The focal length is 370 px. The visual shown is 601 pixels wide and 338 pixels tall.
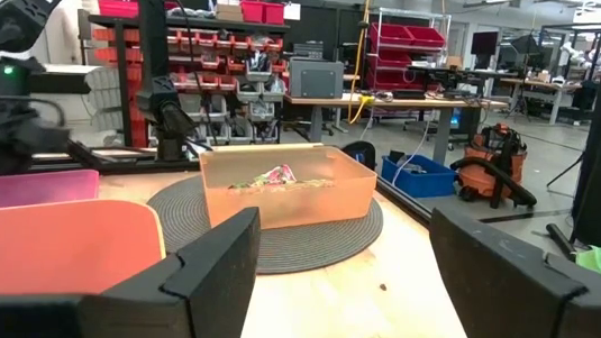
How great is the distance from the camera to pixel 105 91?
8.205ft

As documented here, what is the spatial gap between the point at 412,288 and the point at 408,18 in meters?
5.533

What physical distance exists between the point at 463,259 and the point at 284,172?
0.487 meters

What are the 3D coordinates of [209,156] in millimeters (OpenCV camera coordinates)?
(-155, -21, 623)

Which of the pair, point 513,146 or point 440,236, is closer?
point 440,236

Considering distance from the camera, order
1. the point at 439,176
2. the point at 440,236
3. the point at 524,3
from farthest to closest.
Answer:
1. the point at 524,3
2. the point at 439,176
3. the point at 440,236

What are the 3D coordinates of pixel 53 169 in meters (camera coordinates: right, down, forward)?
(-0.443, 0.000, 0.657)

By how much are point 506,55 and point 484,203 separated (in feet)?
10.951

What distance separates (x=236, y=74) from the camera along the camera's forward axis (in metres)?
2.350

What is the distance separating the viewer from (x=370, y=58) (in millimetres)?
4584

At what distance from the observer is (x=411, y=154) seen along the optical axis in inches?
126.83

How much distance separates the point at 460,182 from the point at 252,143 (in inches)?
66.36

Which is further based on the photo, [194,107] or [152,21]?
[194,107]

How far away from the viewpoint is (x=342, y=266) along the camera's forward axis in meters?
0.437

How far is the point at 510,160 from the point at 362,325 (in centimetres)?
271.6

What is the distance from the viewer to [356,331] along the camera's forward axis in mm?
338

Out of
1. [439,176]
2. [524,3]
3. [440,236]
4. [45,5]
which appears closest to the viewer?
[440,236]

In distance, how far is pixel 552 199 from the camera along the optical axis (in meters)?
2.837

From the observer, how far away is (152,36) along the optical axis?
63.8 centimetres

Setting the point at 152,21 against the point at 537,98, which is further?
the point at 537,98

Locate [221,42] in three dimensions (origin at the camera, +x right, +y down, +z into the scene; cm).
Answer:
(-48.0, -77.9, 220.9)

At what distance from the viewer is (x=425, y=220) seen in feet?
1.791

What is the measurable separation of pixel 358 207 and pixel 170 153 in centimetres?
39.7
